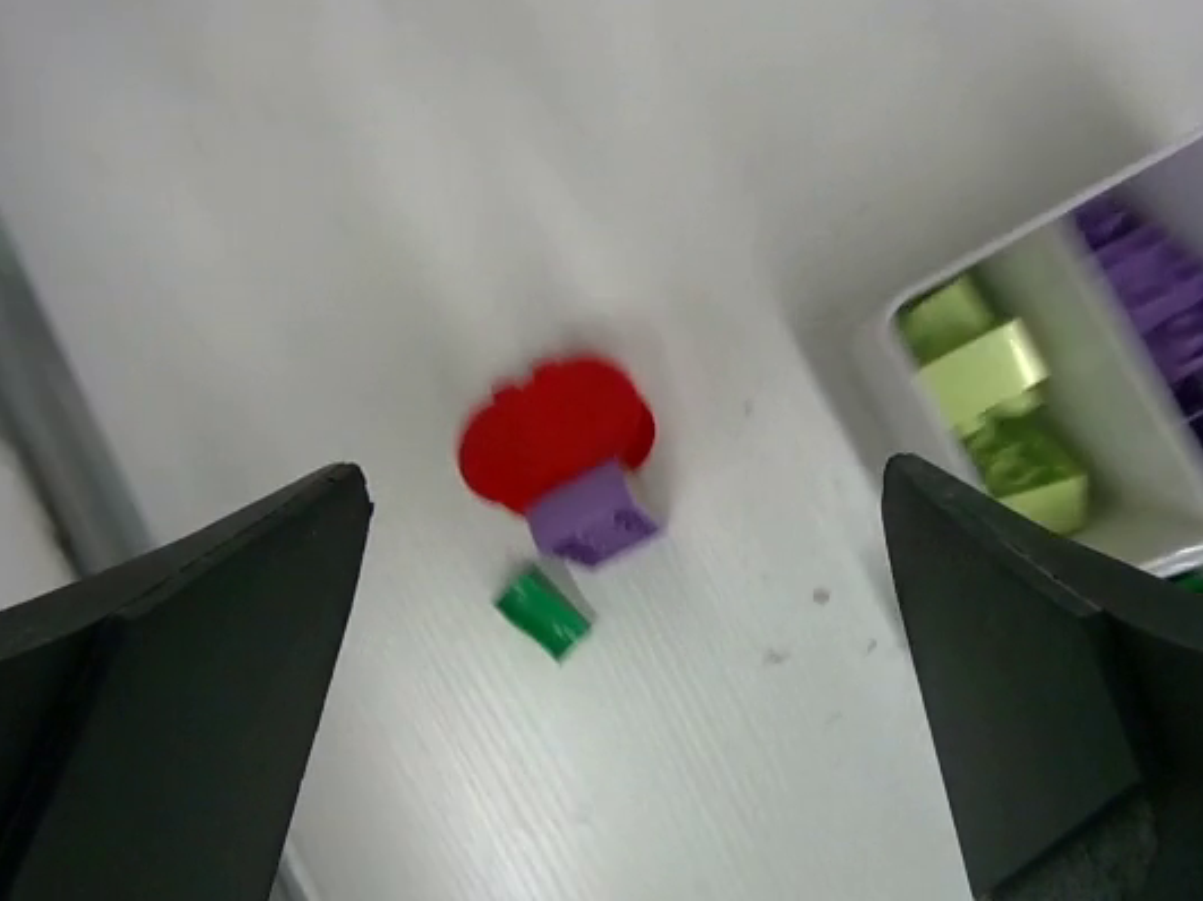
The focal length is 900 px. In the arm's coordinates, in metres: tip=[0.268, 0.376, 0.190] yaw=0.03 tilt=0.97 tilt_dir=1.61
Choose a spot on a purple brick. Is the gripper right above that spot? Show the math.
Purple brick: pixel (587, 521)
Going straight down, the gripper lands at: (643, 464)
Gap right in the picture ≈ -0.016 m
Gap up in the picture ≈ -0.017 m
Picture right, in the arm's axes = (cos(yaw), sin(yaw)) = (cos(0.03), sin(0.03)) = (1.000, 0.030)
Picture up, in the arm's axes = (-sin(yaw), cos(yaw)) = (-0.030, 1.000)
Move = gap right × picture right + gap up × picture up = -0.016 × (1.000, 0.030) + (-0.017) × (-0.030, 1.000) = (-0.015, -0.017) m
Target = tip + move = (0.268, 0.376) + (-0.015, -0.017) = (0.253, 0.359) m
Distance to move = √((-0.015)² + (-0.017)²) = 0.023 m
Lined up (within 0.02 m)? 0.023 ≥ 0.02, so no
